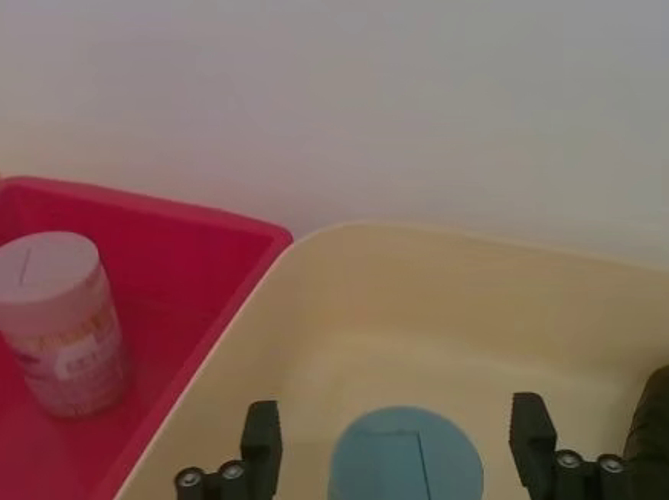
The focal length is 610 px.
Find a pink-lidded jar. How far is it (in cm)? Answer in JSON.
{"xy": [42, 285], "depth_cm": 25.0}
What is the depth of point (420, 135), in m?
0.346
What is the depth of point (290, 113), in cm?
35.7
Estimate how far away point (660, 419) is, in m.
0.279
